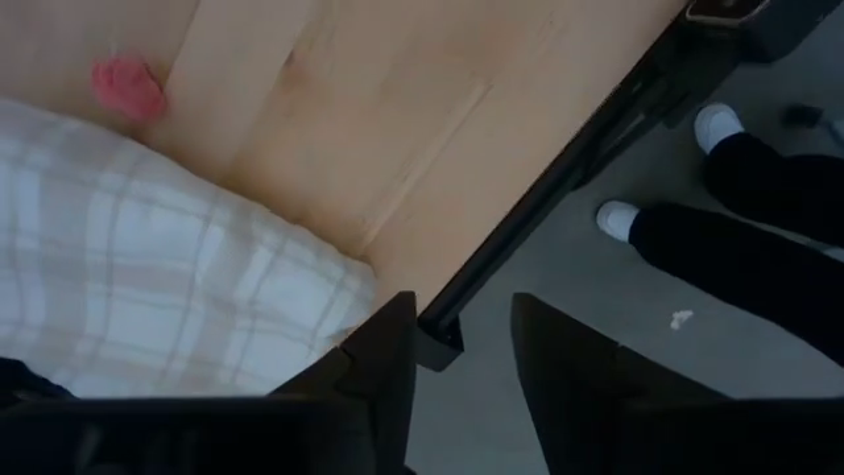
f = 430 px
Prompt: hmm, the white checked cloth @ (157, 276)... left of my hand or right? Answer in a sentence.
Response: Relative to my fingers, the white checked cloth @ (157, 276) is on my left.

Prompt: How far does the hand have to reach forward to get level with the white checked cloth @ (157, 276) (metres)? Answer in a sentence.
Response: Ignoring sideways offset, the white checked cloth @ (157, 276) is ahead of the fingertips along the tool axis by 0.113 m.

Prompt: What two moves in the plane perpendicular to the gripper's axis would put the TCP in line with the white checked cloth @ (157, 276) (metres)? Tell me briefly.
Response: The gripper should go 0.156 m left and 0.041 m down.

